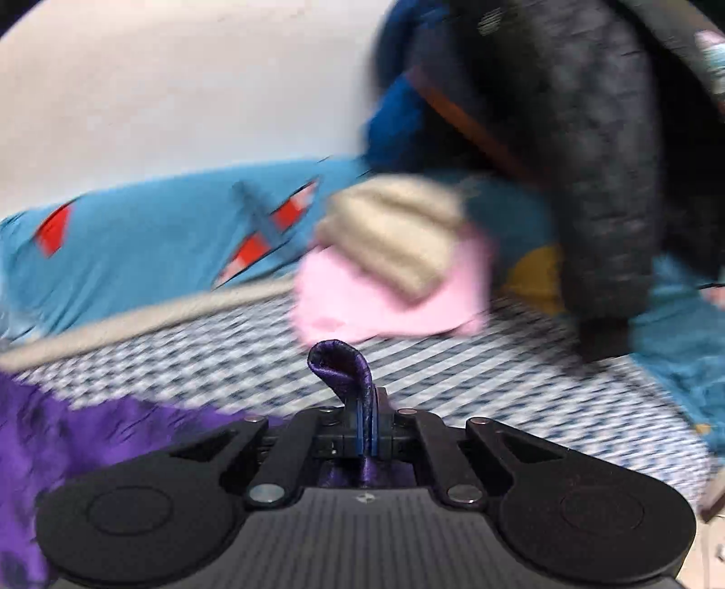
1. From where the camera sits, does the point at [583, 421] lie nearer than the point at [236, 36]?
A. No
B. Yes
B
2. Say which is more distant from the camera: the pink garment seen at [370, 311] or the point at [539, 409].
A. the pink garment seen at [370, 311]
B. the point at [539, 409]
A
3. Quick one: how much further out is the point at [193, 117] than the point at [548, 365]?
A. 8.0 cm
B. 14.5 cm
A
